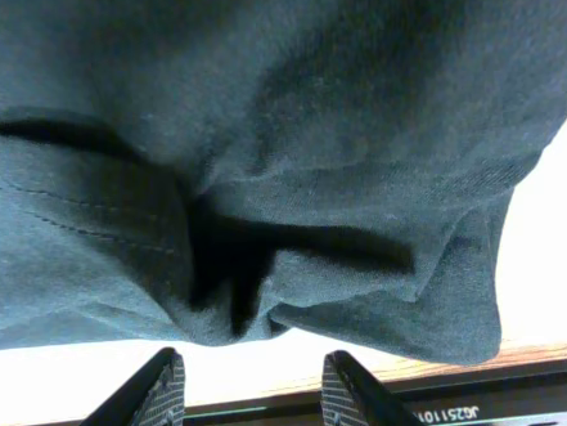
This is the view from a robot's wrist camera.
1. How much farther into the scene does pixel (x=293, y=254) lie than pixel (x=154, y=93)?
roughly 34 mm
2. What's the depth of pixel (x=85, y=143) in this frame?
roughly 91 mm
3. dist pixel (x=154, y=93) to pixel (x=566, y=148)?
roughly 125 mm
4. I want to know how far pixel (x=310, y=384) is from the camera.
roughly 236 mm
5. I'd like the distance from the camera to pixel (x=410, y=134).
roughly 88 mm
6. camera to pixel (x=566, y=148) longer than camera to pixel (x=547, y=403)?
no
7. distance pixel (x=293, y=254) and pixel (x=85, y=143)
roughly 61 mm
